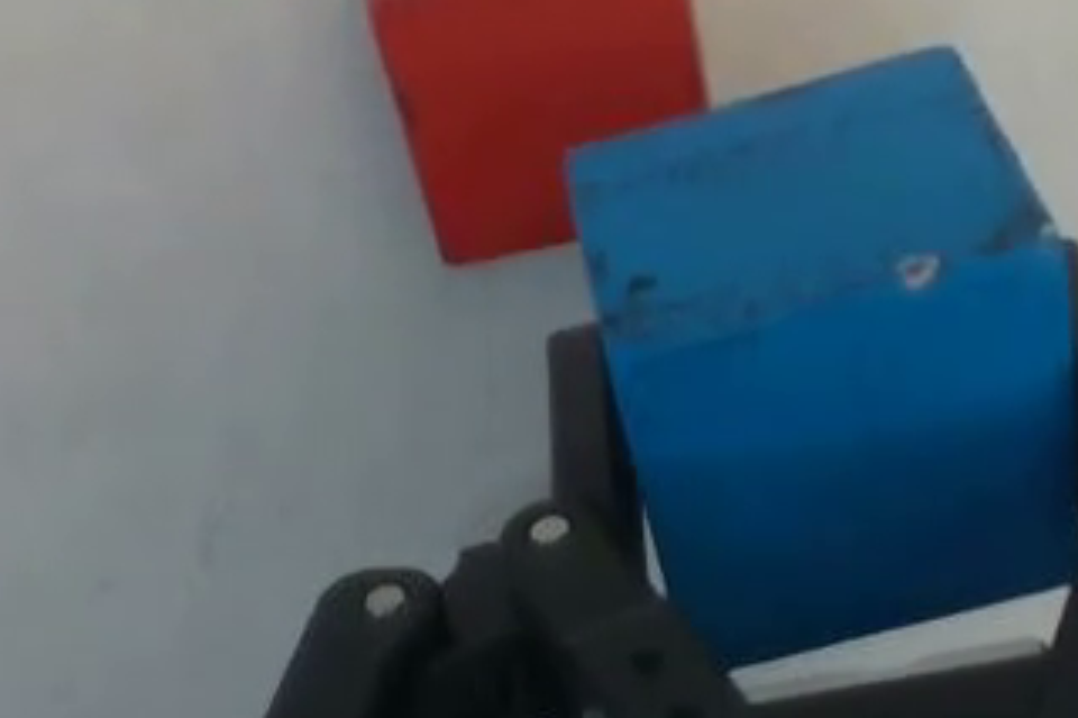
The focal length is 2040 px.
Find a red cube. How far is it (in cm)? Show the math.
Position in the image: (533, 45)
Edges: (391, 86), (693, 16)
Size in the image = sqrt((693 - 391)^2 + (86 - 16)^2) = 310 px
Real size: about 4.9 cm
Depth = focal length * real size / size in the image = 2040 * 4.9 / 310 = 32.2 cm
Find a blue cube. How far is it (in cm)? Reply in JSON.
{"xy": [843, 402], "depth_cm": 20.5}
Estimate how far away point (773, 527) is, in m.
0.215
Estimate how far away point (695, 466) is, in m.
0.209
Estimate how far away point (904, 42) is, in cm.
37.6
